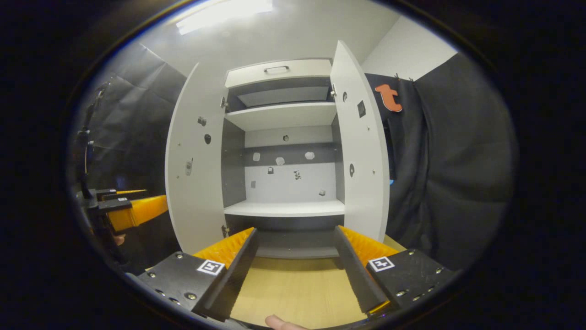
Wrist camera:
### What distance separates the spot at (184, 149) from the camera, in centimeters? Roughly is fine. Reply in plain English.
The spot at (184, 149) appears at a camera distance of 32 centimeters.

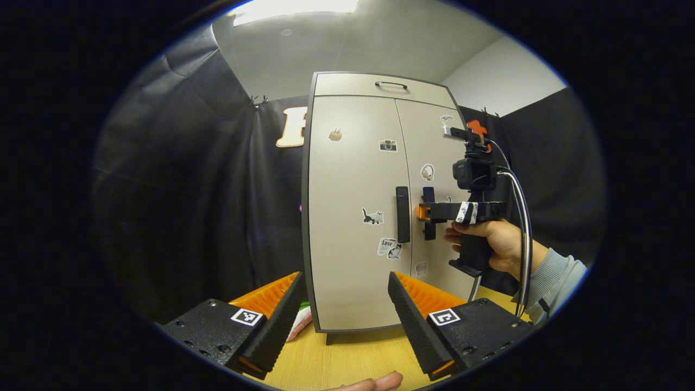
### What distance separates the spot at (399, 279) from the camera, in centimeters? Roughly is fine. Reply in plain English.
The spot at (399, 279) appears at a camera distance of 12 centimeters.

